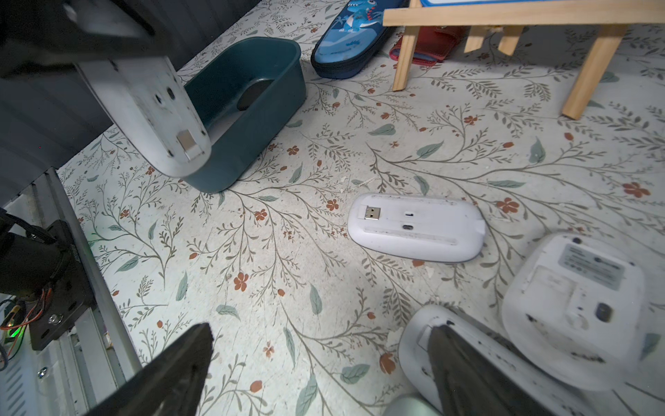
### which way to nudge the arm for the white mouse at column 426, row 228, left or right
Use a full sentence.
Compared with the jaws, the white mouse at column 426, row 228 is off to the right.

### Is the dinosaur case at column 356, row 35 right of the gripper or left of it? Use a full sentence.
Measured against the claw, the dinosaur case at column 356, row 35 lies right.

### How far past the fingertips, in the pointing direction, is the white mouse at column 426, row 228? Use a full sentence.
Counting only the direction the gripper points, the white mouse at column 426, row 228 is ahead of the jaw tips by 102 mm.

### Am I supposed to move up or down in my camera frame to point at the dinosaur case at column 356, row 35? Use a full sentence.
To aim directly at the dinosaur case at column 356, row 35, the end effector must shift, in its own camera frame, up.

